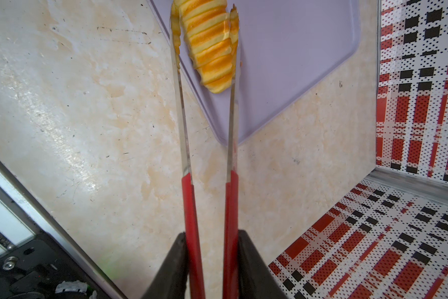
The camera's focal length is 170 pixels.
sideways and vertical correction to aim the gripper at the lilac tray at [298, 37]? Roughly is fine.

Right by 6 inches and up by 5 inches

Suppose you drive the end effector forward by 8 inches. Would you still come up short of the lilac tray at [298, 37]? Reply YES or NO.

YES

